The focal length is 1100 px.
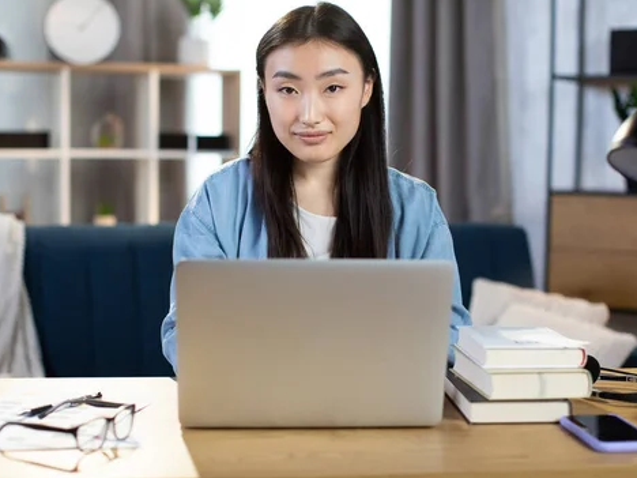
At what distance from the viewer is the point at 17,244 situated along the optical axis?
2949mm

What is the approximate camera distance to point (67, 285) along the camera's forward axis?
294 centimetres

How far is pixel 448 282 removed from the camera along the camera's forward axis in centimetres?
134

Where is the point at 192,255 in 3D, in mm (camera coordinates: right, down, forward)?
(-209, 27, 1831)

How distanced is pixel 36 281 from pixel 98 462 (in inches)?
68.9

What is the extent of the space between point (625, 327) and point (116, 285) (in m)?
2.16

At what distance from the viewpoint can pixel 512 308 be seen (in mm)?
3144

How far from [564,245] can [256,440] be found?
2728mm

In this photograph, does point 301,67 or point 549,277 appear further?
point 549,277

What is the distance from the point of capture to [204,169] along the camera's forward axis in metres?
4.90

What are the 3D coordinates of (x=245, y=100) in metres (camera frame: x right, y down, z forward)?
(-0.31, -0.60, 4.73)

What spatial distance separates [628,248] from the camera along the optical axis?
148 inches

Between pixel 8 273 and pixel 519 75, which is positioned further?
pixel 519 75

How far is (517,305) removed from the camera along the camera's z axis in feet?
10.3

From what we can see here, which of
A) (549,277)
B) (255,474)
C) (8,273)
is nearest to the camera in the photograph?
(255,474)

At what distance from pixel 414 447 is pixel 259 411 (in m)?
0.20

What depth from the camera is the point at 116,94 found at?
16.2 ft

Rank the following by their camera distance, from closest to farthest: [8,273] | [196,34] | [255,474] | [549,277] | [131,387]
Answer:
[255,474], [131,387], [8,273], [549,277], [196,34]

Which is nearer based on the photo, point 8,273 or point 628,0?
point 8,273

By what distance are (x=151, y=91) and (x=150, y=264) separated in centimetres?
164

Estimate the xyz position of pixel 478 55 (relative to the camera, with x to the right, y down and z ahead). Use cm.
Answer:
(61, -71, 424)

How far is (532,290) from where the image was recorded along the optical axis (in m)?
3.34

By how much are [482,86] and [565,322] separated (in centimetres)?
145
